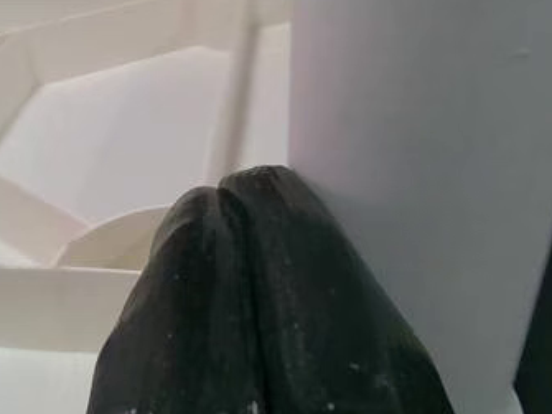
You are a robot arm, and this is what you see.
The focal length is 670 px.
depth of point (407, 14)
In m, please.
roughly 0.083 m

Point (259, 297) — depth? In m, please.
roughly 0.067 m

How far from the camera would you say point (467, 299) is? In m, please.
roughly 0.108 m

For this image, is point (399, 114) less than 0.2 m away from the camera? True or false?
true

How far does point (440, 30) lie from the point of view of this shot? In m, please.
roughly 0.084 m

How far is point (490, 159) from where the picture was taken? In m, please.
roughly 0.094 m

